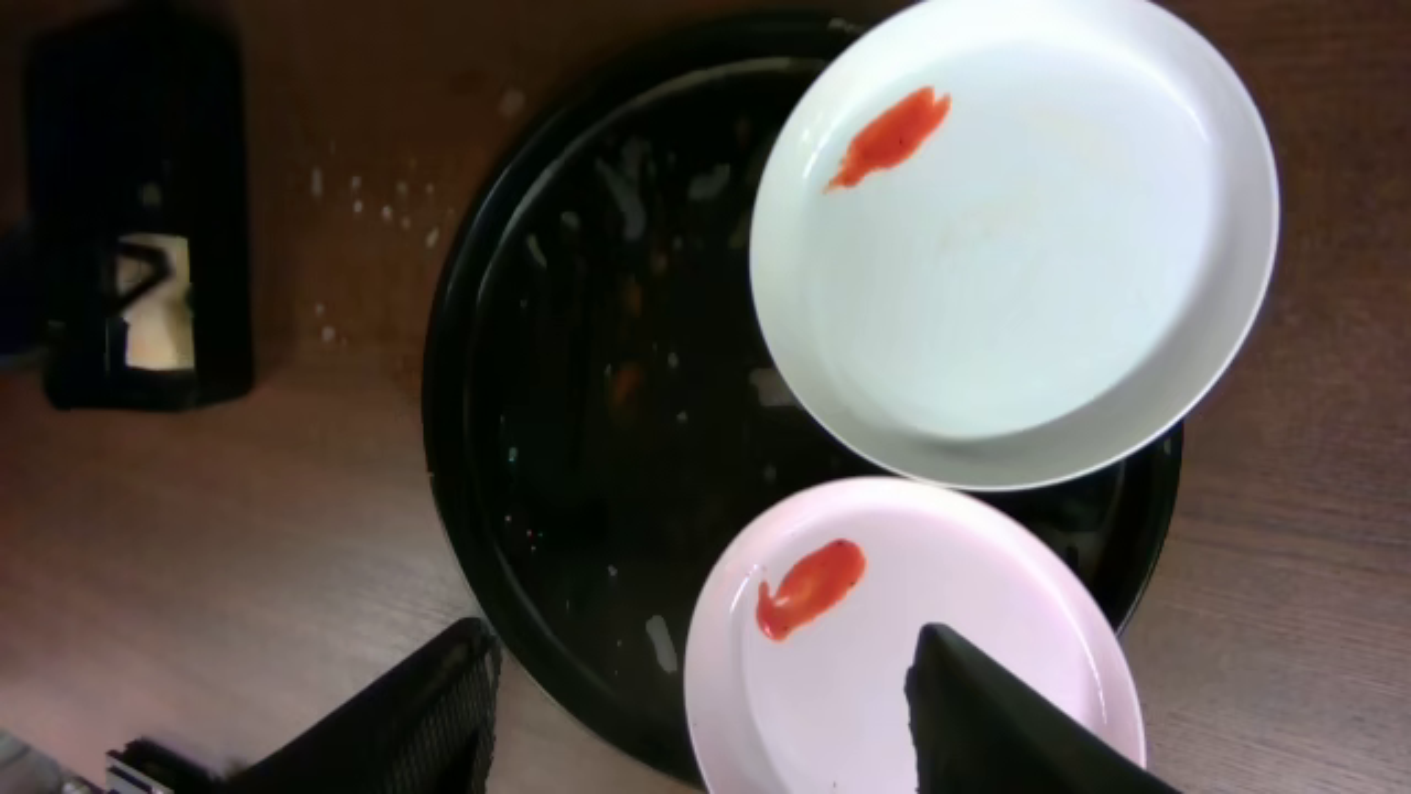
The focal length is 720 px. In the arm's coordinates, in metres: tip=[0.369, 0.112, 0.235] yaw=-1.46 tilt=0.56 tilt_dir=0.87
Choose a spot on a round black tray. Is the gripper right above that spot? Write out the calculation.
Round black tray: pixel (620, 442)
Spot straight below the gripper: (911, 467)
Error right in the picture ≈ -0.150 m
Error up in the picture ≈ 0.002 m
Picture right, in the arm's axes = (cos(yaw), sin(yaw)) = (cos(-1.46), sin(-1.46)) = (0.111, -0.994)
Picture up, in the arm's axes = (-sin(yaw), cos(yaw)) = (0.994, 0.111)
Move = error right × picture right + error up × picture up = -0.150 × (0.111, -0.994) + 0.002 × (0.994, 0.111) = (-0.015, 0.149) m
New position = tip + move = (0.369, 0.112) + (-0.015, 0.149) = (0.354, 0.261) m
Length of the move = √((-0.015)² + 0.149²) = 0.150 m
Lined up (within 0.02 m)? 0.150 ≥ 0.02, so no
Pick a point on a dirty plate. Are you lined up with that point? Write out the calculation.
Dirty plate: pixel (878, 554)
Spot straight below the gripper: (911, 467)
Error right in the picture ≈ -0.016 m
Error up in the picture ≈ -0.041 m
Picture right, in the arm's axes = (cos(yaw), sin(yaw)) = (cos(-1.46), sin(-1.46)) = (0.111, -0.994)
Picture up, in the arm's axes = (-sin(yaw), cos(yaw)) = (0.994, 0.111)
Move = error right × picture right + error up × picture up = -0.016 × (0.111, -0.994) + (-0.041) × (0.994, 0.111) = (-0.043, 0.011) m
New position = tip + move = (0.369, 0.112) + (-0.043, 0.011) = (0.326, 0.123) m
Length of the move = √((-0.043)² + 0.011²) = 0.044 m
Lined up (within 0.02 m)? 0.044 ≥ 0.02, so no
